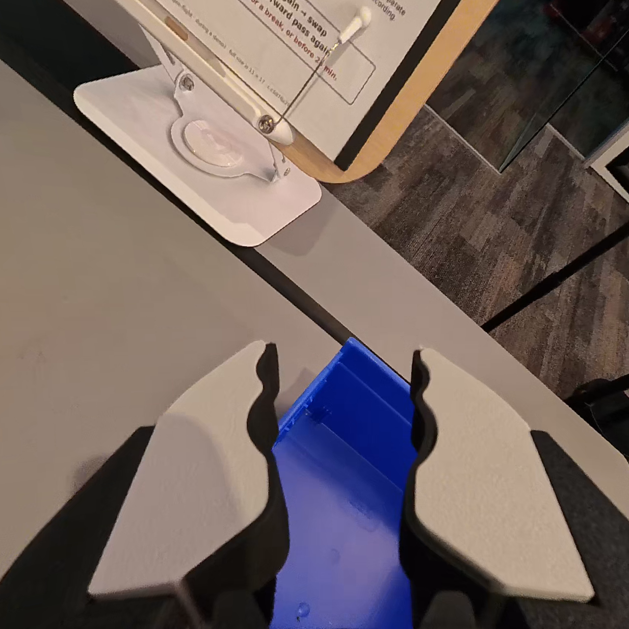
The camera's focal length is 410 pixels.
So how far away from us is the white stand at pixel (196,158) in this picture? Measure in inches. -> Estimated at 18.6 in.
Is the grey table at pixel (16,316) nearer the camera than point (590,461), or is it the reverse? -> That's the grey table at pixel (16,316).
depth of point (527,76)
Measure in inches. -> Looks like 149.7 in.
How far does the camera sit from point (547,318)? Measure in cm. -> I'd say 195.9 cm.
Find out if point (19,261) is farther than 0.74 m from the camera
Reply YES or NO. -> NO
